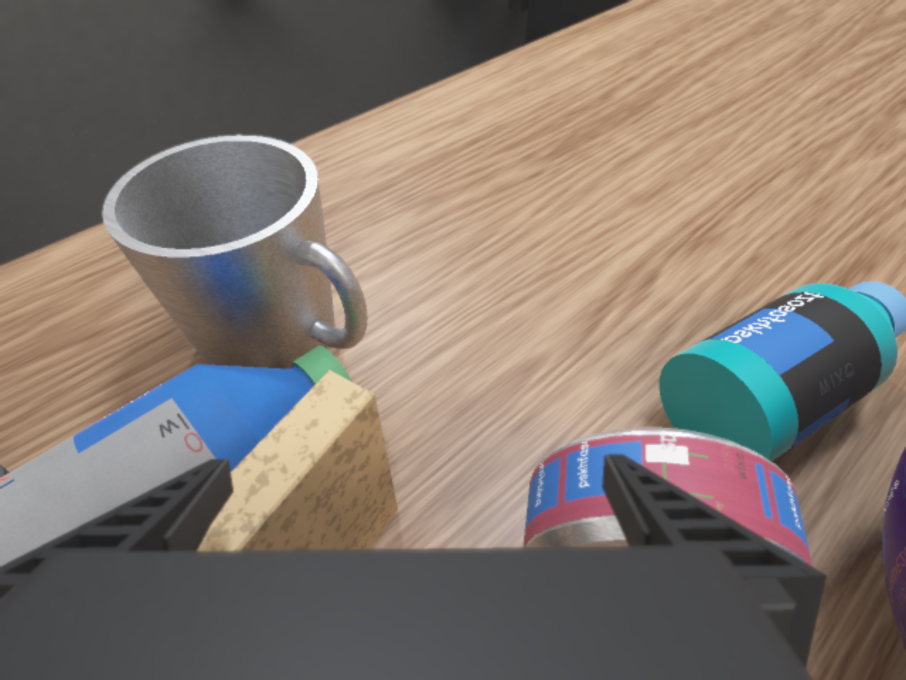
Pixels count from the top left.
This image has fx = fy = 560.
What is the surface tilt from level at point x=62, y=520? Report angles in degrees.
Around 19°.
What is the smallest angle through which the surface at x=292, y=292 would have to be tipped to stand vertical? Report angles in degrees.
Around 5°.
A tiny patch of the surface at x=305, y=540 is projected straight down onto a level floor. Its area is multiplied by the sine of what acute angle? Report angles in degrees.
Around 0°.
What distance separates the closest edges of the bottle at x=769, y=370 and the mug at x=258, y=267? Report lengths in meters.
Around 0.132 m.
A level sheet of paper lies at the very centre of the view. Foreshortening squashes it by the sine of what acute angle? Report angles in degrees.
Around 49°.
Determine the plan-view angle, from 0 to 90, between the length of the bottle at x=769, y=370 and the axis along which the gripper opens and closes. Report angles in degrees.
Around 31°.
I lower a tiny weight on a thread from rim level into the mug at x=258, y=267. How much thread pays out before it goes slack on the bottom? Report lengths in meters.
Around 0.086 m.
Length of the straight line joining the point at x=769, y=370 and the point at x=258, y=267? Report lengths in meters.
Around 0.202 m.
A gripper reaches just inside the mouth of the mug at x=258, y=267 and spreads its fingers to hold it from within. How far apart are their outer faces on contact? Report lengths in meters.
Around 0.077 m.
